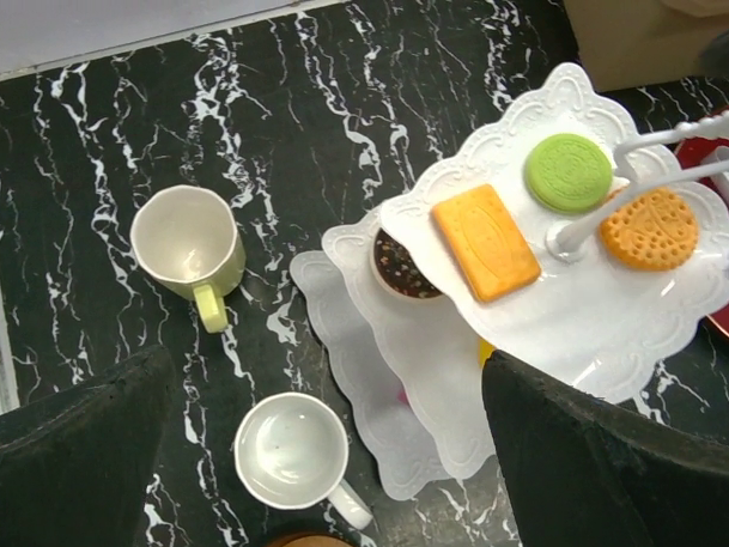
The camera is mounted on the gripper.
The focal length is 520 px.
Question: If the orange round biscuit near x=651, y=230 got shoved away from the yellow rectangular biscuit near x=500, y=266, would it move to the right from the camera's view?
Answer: yes

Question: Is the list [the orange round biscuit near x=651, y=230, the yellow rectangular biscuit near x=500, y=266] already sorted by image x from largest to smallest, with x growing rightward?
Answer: yes

